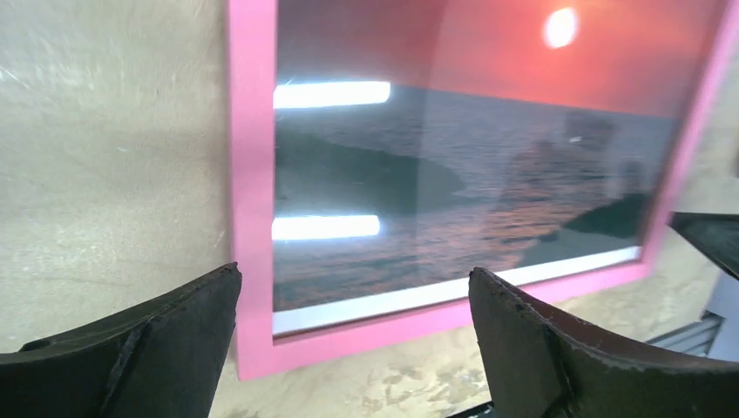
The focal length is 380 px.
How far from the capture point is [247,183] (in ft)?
0.640

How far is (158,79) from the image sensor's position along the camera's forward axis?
6.67 inches

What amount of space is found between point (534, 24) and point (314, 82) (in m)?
0.160

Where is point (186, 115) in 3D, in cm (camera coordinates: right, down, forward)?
(-9.1, -4.7, 17.9)

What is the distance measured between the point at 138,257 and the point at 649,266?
1.645ft

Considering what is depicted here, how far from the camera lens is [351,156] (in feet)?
0.720

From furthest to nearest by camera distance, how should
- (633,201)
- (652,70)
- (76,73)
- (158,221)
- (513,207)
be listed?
(633,201) → (652,70) → (513,207) → (158,221) → (76,73)

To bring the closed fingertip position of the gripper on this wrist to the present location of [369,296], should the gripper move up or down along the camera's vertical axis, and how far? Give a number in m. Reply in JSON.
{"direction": "down", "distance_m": 0.034}

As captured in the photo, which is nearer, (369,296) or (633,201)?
(369,296)

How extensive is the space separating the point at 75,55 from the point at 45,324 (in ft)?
0.418

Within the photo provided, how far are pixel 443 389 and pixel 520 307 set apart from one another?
0.279 meters

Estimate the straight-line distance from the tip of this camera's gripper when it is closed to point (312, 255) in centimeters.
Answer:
8.6

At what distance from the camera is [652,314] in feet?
1.662

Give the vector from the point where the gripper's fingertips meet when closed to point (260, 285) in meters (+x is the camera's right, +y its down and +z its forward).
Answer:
(-0.058, 0.017, 0.065)

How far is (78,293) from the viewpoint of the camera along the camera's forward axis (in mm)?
182

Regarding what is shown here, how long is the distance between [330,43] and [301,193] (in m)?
0.082

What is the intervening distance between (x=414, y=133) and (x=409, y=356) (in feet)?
0.596

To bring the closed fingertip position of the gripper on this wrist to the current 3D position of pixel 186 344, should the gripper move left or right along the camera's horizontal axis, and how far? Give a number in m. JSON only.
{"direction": "left", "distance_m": 0.043}

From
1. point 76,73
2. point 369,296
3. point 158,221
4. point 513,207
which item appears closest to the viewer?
point 76,73

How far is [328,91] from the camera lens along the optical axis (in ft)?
0.668

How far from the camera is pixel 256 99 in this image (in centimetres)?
18.4

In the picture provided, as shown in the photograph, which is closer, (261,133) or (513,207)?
(261,133)

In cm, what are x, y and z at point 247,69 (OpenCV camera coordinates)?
(-6.1, -6.8, 17.8)

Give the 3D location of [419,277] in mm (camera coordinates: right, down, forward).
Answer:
(33, 48, 276)

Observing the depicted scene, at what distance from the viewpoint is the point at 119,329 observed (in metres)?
0.081

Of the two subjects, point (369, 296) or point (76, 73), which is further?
point (369, 296)

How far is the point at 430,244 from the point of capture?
0.273 m
